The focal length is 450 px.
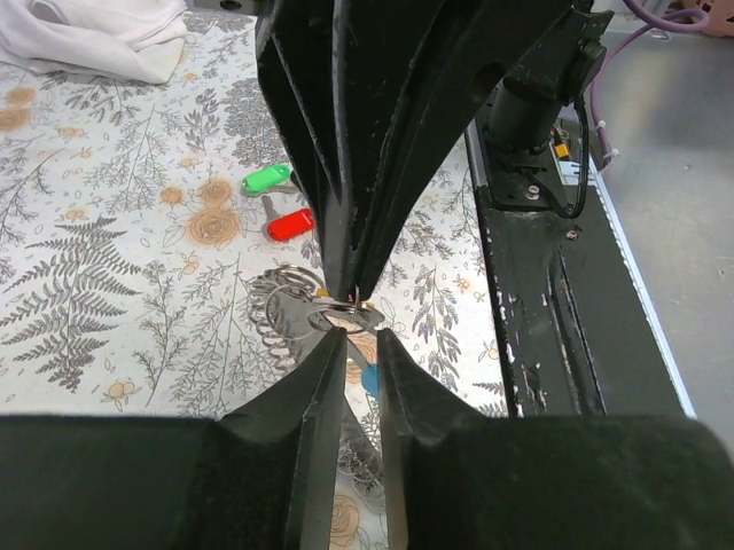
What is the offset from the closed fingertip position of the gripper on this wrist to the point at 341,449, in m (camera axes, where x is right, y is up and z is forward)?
(-0.015, -0.090, 0.136)

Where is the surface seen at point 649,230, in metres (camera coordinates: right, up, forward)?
(0.257, 0.046, 0.406)

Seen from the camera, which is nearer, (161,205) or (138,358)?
(138,358)

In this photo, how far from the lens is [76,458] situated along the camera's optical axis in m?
0.032

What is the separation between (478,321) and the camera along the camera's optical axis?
1.133 feet

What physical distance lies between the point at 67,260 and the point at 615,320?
0.439 m

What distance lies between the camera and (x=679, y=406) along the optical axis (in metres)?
0.311

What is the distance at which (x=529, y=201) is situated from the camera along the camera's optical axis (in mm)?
410

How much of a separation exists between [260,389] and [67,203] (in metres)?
0.252

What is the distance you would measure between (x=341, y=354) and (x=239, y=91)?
457 millimetres

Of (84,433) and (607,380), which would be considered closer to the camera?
(84,433)

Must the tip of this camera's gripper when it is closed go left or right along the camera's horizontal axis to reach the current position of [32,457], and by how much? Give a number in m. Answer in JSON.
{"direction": "left", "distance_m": 0.021}

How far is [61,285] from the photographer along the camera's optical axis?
13.42 inches

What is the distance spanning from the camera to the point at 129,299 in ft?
1.107

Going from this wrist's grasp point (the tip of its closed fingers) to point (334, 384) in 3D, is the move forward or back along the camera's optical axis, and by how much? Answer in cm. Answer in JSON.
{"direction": "back", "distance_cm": 4.3}

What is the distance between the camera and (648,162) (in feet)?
1.508

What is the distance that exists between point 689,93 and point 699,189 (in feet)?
0.586

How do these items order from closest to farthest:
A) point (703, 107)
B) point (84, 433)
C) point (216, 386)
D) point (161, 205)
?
point (84, 433) < point (216, 386) < point (161, 205) < point (703, 107)

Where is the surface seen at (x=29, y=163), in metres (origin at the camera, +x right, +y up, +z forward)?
(-0.318, 0.110, 0.411)

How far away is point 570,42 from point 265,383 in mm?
338

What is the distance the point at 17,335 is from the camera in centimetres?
31.6

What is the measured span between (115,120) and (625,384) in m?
0.523

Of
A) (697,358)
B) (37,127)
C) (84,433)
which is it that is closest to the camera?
(84,433)

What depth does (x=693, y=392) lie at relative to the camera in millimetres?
319

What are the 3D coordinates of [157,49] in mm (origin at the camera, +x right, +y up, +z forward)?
(-245, 267, 509)

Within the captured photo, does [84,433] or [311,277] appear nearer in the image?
[84,433]

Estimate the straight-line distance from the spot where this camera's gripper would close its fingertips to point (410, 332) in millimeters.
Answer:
191
